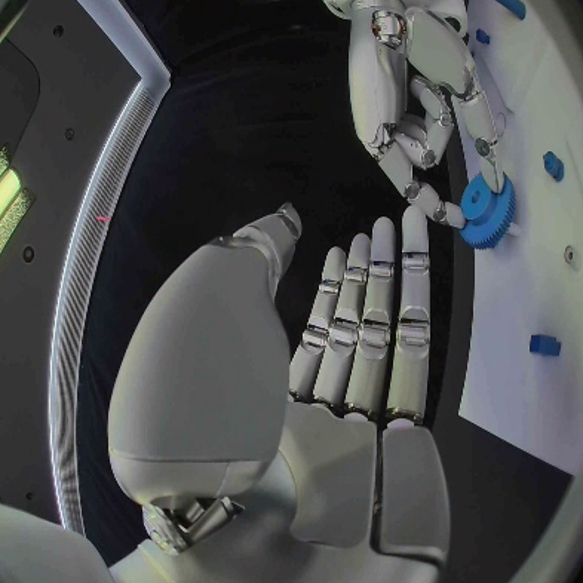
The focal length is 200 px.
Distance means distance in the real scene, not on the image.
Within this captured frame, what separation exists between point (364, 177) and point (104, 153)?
1548 mm

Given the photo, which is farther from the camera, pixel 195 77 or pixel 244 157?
pixel 195 77

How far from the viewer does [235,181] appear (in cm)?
75.9

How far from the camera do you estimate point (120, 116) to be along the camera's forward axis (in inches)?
34.88

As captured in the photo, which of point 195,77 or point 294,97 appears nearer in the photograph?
point 294,97

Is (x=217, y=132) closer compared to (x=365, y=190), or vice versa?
(x=365, y=190)

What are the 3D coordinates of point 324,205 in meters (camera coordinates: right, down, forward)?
(0.114, -0.233, 0.661)

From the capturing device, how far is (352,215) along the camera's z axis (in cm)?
63.5

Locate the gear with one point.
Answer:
(487, 211)

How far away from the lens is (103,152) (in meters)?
0.824

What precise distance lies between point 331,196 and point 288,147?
25.9 cm

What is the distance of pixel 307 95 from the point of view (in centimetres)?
77.0

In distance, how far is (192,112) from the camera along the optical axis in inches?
37.67

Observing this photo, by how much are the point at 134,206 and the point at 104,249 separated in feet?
1.050

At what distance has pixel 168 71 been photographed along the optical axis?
3.703 feet

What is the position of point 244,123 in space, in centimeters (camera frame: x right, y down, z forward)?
(-21.4, -64.3, 81.8)

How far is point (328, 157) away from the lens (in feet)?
2.259

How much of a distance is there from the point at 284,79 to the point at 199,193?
658 millimetres
